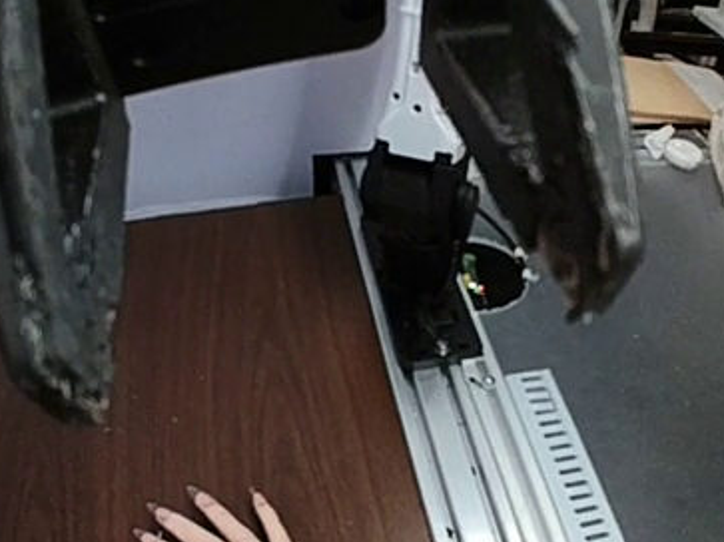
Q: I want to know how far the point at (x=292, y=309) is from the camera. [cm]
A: It's roughly 58.4 cm from the lens.
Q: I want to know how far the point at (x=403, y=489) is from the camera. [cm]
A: It's roughly 45.0 cm from the lens.
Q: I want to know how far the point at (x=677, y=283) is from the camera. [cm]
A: It's roughly 60.4 cm from the lens.
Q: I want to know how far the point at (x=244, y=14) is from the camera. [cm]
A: It's roughly 11.2 cm from the lens.
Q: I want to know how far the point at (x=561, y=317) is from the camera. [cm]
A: It's roughly 57.2 cm from the lens.
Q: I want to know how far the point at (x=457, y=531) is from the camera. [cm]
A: It's roughly 42.3 cm from the lens.
